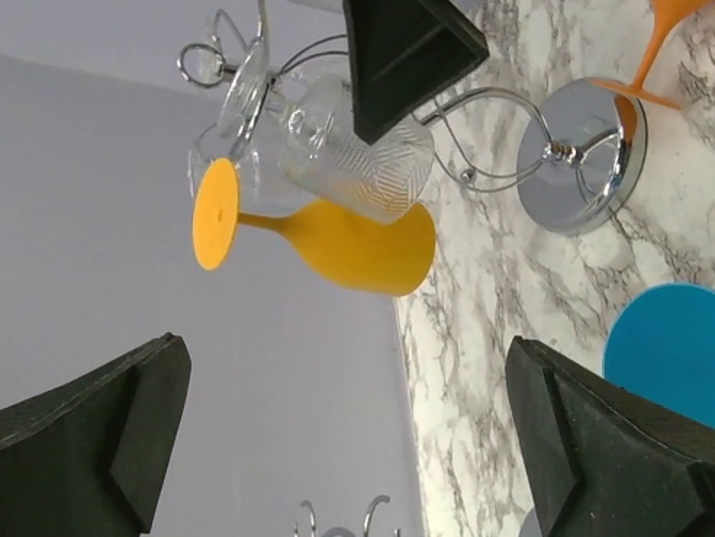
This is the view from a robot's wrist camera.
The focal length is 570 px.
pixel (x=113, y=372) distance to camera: 0.115 m
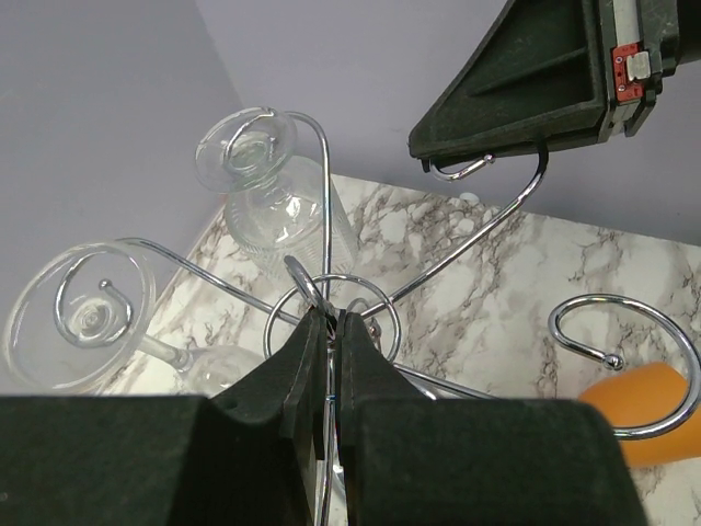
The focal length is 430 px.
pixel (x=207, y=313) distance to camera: 0.583 m
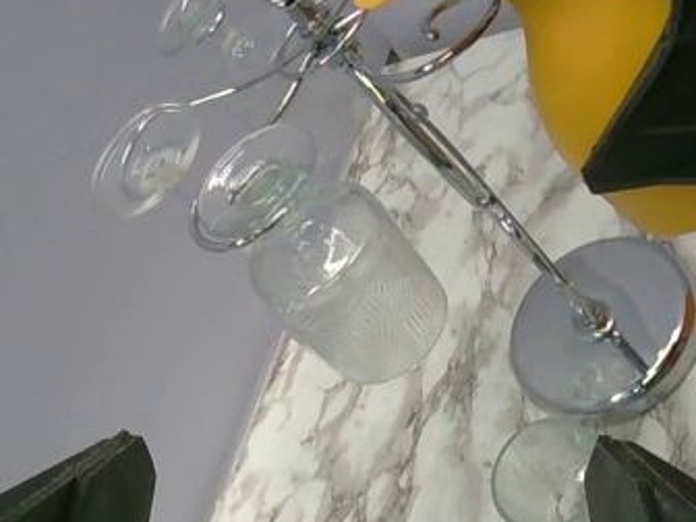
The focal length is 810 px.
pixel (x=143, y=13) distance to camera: 0.774 m
